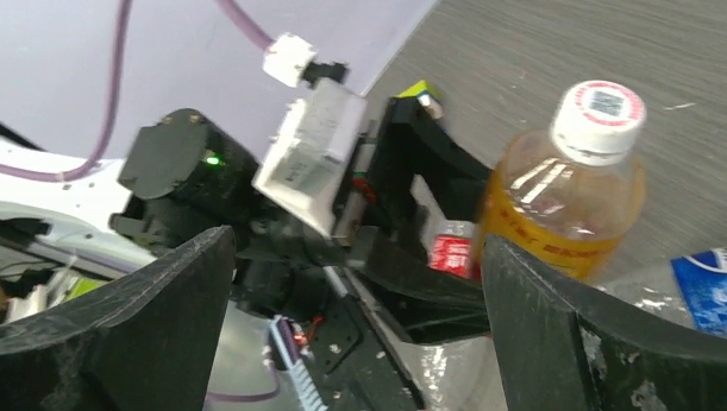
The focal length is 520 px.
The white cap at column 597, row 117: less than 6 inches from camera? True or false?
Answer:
false
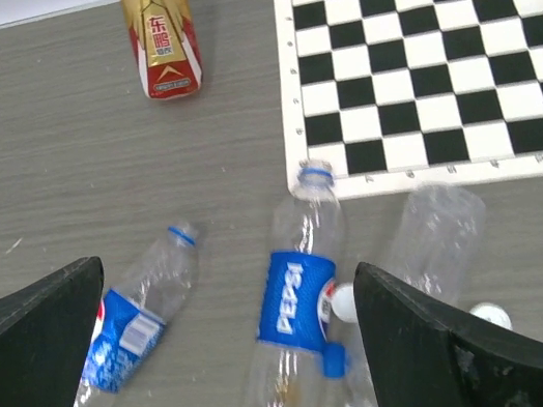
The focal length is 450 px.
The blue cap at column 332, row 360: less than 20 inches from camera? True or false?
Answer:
true
